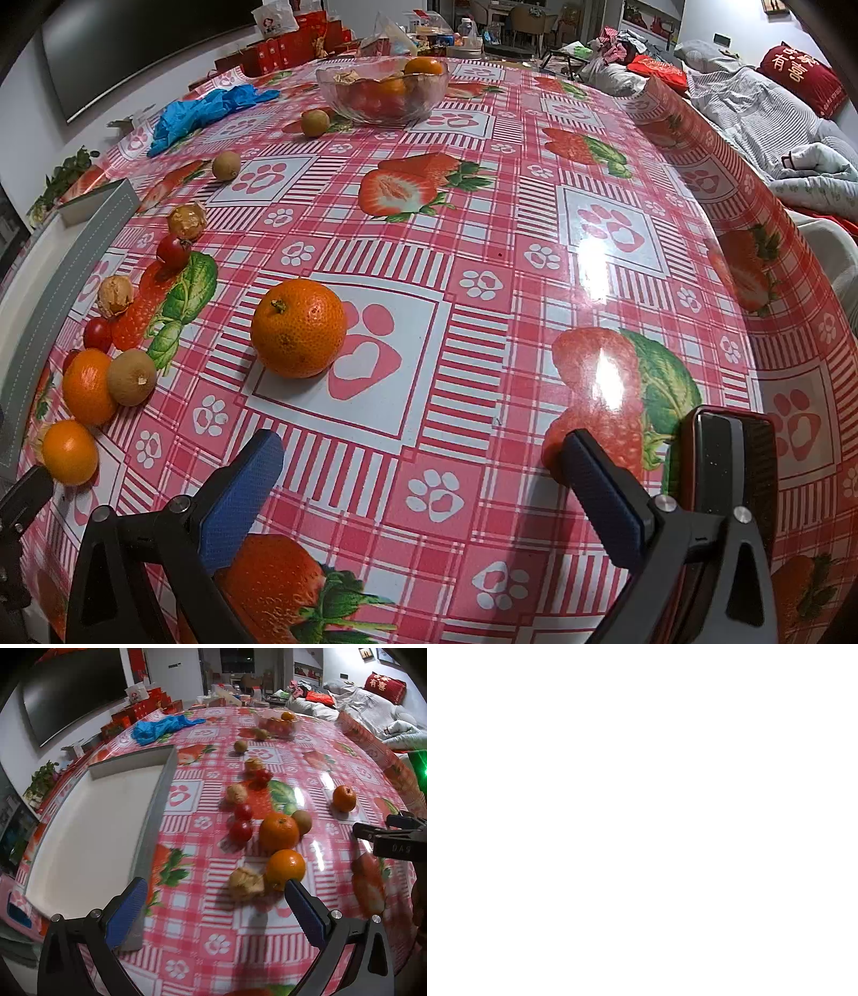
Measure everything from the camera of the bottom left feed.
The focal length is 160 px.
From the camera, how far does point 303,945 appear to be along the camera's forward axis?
3.87 inches

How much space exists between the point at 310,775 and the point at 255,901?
0.720 ft

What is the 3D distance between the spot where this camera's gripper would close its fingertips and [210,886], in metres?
0.019

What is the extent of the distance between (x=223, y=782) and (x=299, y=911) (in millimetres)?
193

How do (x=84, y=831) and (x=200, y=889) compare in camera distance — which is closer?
(x=200, y=889)

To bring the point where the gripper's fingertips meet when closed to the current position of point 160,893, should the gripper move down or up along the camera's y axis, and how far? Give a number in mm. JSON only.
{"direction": "down", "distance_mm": 23}

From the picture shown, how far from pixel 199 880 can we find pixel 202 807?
3.63 inches

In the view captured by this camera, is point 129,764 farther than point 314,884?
Yes

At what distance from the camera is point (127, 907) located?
7.8 cm

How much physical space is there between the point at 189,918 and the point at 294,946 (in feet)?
0.306

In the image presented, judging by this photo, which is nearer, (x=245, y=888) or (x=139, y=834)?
(x=245, y=888)

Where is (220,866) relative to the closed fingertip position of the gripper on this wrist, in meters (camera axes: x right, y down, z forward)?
(0.005, -0.002, 0.022)

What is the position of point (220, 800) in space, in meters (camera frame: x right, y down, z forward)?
(0.006, -0.038, 0.204)

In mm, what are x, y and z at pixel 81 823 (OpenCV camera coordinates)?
(-218, -12, 203)

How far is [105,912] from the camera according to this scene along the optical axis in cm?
6.3

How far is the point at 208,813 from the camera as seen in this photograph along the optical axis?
19.3cm

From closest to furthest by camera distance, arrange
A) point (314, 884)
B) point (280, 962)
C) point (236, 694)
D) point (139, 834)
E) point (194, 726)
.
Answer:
point (280, 962) → point (314, 884) → point (139, 834) → point (194, 726) → point (236, 694)

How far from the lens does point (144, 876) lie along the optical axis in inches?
5.26

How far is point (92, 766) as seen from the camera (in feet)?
0.857

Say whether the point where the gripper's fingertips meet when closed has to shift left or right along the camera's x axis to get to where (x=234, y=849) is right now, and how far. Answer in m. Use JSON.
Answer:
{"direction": "right", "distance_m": 0.019}

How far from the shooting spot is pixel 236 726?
0.379m

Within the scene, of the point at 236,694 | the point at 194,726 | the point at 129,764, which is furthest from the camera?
the point at 236,694

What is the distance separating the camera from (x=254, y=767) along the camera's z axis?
0.217 m

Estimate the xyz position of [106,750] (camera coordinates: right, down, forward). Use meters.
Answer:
(-0.282, -0.208, 0.317)

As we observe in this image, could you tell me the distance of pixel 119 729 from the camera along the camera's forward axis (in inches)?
51.85

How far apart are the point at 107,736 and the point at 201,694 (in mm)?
3191

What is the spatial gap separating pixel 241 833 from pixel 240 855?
23mm
